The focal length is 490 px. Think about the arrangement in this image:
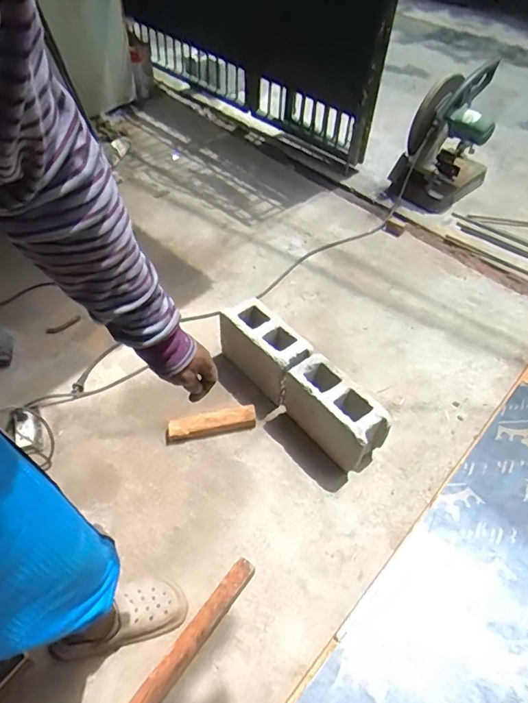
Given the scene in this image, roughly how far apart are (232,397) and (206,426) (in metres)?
0.130

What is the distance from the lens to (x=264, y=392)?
57.21 inches

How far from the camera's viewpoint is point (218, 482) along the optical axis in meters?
1.288

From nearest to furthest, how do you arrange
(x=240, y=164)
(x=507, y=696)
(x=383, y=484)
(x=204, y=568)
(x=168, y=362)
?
(x=168, y=362)
(x=507, y=696)
(x=204, y=568)
(x=383, y=484)
(x=240, y=164)

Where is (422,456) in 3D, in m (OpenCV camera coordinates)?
(0.438, 0.292, 1.360)

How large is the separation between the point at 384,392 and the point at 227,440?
0.493 meters

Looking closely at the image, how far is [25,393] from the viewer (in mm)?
1455

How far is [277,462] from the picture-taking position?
4.375ft

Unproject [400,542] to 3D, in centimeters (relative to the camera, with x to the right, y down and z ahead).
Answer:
(33.1, 46.4, 119.2)

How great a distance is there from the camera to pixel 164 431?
1369mm

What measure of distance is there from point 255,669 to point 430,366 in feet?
3.302

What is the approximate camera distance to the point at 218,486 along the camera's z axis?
128.1 cm

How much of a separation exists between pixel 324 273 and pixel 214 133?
50.41 inches

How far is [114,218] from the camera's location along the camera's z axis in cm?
44.5

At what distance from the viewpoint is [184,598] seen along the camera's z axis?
3.553ft

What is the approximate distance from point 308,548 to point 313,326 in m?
0.751

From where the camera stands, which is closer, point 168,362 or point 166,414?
point 168,362

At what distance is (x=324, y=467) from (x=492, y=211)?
170.3 cm

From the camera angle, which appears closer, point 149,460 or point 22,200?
point 22,200

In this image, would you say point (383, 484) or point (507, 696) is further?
point (383, 484)

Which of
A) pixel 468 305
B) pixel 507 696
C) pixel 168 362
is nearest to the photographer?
pixel 168 362

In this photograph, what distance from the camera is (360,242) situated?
2004 millimetres

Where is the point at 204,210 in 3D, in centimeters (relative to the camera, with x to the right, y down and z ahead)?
(-26.1, -61.3, 213.5)
